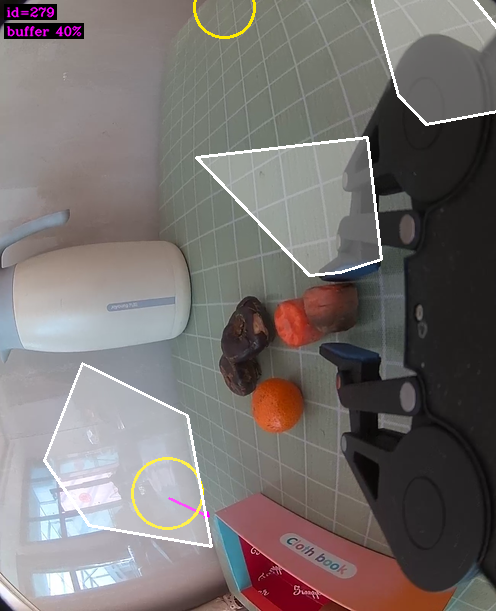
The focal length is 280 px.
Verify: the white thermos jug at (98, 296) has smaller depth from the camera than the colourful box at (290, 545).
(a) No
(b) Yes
a
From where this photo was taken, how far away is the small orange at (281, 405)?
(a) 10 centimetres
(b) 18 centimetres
b
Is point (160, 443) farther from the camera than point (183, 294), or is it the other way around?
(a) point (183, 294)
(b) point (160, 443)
b
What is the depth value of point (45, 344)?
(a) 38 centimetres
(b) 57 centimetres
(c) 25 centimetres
c
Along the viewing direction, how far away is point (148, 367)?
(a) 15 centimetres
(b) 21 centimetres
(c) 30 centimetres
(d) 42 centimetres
d
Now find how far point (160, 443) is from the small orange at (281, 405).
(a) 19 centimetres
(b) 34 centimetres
b
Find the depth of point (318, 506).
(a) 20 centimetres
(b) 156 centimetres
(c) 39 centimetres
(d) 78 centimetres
a
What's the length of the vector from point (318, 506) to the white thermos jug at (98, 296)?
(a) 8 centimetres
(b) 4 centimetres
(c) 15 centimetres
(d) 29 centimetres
d
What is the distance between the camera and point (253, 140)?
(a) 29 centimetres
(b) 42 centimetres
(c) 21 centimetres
c
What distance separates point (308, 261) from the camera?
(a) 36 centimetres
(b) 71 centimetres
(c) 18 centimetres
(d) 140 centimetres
c
